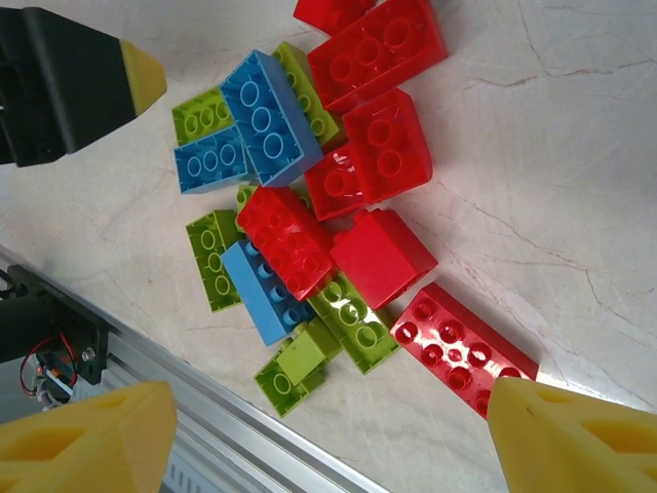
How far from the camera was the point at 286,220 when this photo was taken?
218 millimetres

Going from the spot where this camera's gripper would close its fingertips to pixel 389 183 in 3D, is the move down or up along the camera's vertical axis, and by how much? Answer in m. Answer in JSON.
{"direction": "up", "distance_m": 0.067}

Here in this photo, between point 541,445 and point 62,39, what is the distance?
220 millimetres

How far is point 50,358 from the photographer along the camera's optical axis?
0.452 meters

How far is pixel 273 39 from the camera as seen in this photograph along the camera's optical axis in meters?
0.249

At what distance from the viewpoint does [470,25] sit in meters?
0.189

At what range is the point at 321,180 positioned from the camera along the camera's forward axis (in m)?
0.218

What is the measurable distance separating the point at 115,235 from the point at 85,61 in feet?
0.710

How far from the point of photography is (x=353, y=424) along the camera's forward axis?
25.0cm

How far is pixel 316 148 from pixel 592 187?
12.7cm

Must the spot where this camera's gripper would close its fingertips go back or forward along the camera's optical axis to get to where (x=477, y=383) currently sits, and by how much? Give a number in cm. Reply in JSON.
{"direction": "forward", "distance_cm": 9.5}

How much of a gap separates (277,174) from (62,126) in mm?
100

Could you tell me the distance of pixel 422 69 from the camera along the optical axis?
19.8 cm

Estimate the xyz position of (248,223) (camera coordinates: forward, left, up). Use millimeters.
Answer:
(228, 42, 14)

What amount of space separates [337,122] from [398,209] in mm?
57

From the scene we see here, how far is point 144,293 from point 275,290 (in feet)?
0.572

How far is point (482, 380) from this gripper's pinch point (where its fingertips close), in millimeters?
121

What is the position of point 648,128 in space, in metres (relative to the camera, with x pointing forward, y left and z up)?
(0.159, -0.129, 0.047)

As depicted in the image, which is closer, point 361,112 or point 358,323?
point 361,112

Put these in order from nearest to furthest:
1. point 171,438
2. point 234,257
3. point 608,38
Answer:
1. point 171,438
2. point 608,38
3. point 234,257

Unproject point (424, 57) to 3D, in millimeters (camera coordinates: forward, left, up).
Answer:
(185, -46, 88)

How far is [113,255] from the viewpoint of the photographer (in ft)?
1.219

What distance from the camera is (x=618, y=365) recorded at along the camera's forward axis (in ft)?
0.569

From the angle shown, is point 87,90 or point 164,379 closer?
point 87,90

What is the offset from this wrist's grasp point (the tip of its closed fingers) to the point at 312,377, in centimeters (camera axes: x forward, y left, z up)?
(15.1, 0.8, -4.3)

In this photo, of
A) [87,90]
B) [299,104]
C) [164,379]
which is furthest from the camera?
[164,379]
